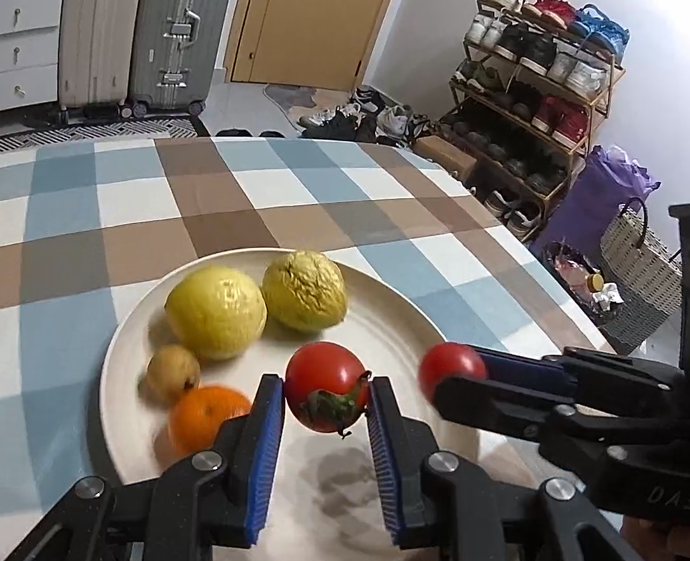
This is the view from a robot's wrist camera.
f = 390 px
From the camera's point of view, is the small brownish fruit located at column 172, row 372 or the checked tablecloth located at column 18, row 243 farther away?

the checked tablecloth

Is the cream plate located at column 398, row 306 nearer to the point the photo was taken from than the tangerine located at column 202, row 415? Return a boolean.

false

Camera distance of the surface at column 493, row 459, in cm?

about 22 cm

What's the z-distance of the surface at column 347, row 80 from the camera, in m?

about 2.40 m

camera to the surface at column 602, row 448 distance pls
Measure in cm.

about 10 cm

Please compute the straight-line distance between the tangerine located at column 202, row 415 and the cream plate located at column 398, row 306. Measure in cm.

about 15 cm

